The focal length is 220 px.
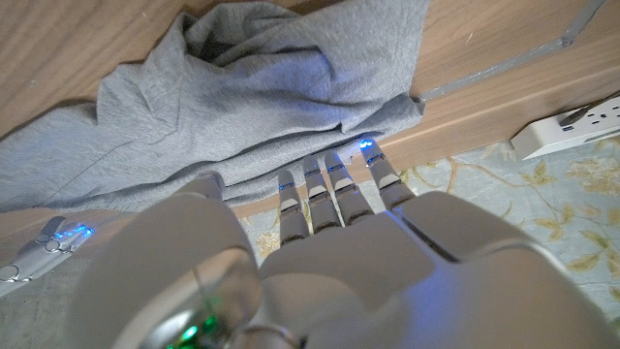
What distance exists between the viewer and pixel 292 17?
5.59 inches

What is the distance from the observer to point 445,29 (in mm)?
179

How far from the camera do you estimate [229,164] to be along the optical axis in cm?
27.6

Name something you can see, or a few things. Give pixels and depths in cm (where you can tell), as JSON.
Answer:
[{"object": "power strip", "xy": [573, 126]}, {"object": "shorts", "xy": [253, 97], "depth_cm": 18.0}]

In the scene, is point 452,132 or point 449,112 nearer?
point 449,112

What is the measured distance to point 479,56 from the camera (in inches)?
8.43

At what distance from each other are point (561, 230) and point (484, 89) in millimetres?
314

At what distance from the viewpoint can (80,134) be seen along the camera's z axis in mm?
195

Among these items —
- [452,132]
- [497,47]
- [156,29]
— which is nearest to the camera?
[156,29]

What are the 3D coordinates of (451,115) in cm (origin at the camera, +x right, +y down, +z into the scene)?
(21.1, -8.5, 31.0)

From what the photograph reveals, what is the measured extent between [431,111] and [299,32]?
0.225 metres

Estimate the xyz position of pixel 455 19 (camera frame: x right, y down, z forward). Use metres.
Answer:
(0.121, -0.118, 0.173)

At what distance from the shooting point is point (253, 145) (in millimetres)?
259

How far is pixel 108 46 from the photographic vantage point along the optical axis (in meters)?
0.144

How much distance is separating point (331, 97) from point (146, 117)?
16.1 cm

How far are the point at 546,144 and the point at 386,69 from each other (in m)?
0.384

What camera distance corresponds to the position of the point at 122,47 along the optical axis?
0.147 metres

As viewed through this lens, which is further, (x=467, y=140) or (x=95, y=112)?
(x=467, y=140)
